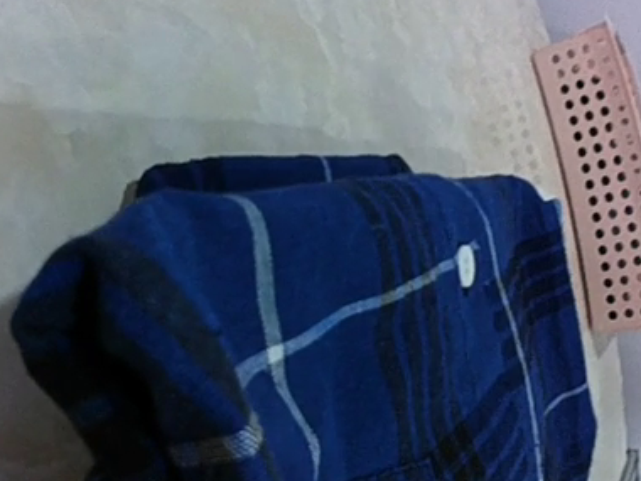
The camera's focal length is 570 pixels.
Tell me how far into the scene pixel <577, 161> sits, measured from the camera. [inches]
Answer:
19.1 in
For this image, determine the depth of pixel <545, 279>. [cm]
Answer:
25.4 cm
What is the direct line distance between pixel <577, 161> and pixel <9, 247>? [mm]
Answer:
486 mm
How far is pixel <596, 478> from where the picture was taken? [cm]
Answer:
46.2 cm
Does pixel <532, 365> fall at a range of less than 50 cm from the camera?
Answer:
Yes
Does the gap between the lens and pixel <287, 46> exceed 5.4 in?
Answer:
Yes
